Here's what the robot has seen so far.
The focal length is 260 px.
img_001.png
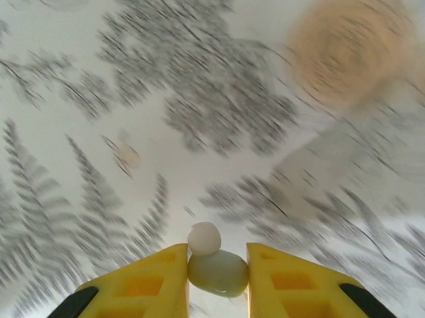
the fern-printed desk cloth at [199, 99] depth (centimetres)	10.0
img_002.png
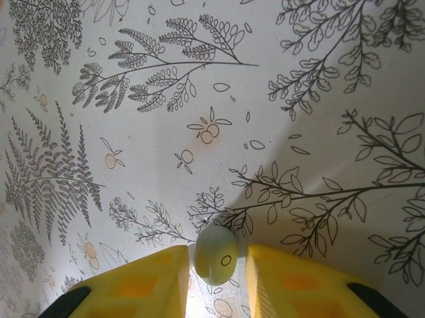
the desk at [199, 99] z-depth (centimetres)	9.6
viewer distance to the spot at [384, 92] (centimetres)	6.4
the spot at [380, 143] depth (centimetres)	6.6
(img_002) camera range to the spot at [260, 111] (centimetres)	8.3
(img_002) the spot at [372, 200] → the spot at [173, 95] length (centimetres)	7.7
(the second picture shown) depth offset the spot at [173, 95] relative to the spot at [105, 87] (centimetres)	-2.3
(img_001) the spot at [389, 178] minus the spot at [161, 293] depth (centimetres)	3.4
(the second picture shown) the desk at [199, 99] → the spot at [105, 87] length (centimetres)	5.8
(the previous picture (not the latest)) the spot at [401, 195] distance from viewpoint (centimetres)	9.5
